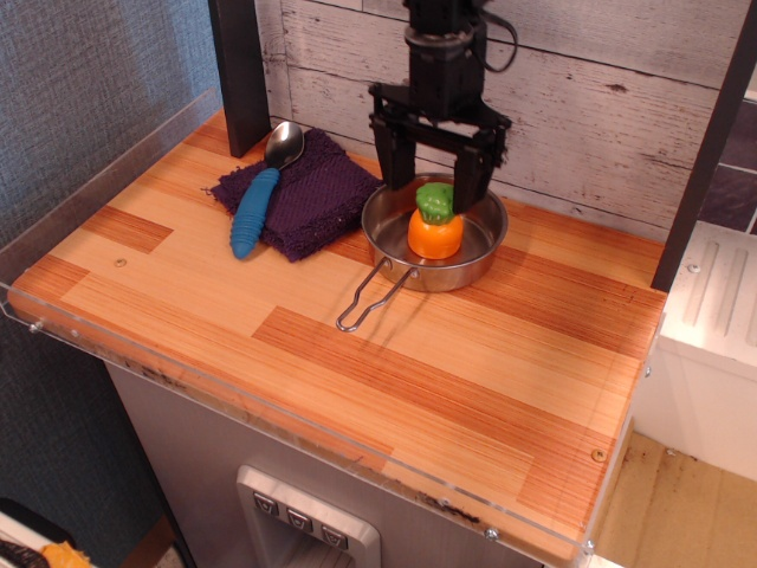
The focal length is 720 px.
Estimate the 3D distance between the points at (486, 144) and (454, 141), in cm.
2.2
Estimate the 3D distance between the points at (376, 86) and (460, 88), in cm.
6.1
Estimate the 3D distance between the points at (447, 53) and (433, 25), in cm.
1.8
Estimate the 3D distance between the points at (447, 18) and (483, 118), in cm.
6.3
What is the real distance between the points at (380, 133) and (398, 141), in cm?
1.4
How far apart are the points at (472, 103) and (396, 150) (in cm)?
6.2
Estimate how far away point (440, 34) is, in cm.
40.9
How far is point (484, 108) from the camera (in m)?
0.443
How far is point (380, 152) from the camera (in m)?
0.480
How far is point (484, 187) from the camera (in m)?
0.473
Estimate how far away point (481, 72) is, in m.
0.453
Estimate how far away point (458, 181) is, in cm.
45.3
